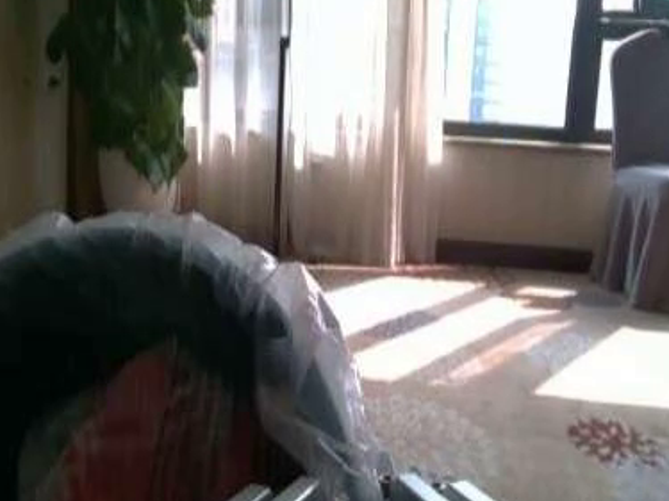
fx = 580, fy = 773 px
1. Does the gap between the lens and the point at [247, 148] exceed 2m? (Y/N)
Y
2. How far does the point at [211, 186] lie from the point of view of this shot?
3.00m
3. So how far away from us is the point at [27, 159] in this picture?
2.39m
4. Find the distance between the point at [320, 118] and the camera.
2.93m
